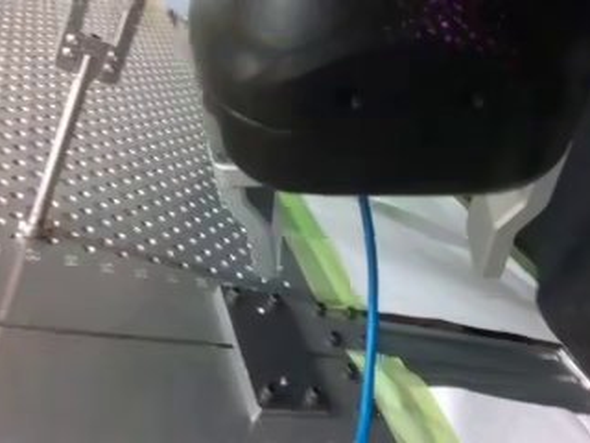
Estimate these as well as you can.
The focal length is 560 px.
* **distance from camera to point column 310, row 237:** 50.4 cm
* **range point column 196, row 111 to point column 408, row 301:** 30.7 cm
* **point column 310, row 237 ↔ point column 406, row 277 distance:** 10.8 cm
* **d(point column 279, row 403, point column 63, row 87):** 35.6 cm
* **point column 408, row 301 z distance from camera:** 49.7 cm
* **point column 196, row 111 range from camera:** 61.8 cm
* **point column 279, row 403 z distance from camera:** 30.8 cm
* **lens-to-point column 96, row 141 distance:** 46.1 cm
